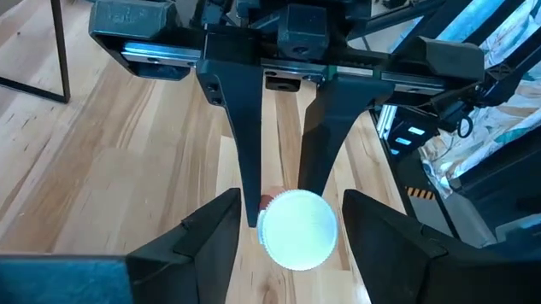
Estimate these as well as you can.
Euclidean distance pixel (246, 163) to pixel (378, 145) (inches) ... 18
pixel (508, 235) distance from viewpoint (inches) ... 46
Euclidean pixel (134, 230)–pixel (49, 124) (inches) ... 6
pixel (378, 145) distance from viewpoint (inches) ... 21
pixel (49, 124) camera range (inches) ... 12
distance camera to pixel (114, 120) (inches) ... 13
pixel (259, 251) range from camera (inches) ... 12
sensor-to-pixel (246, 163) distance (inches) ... 5
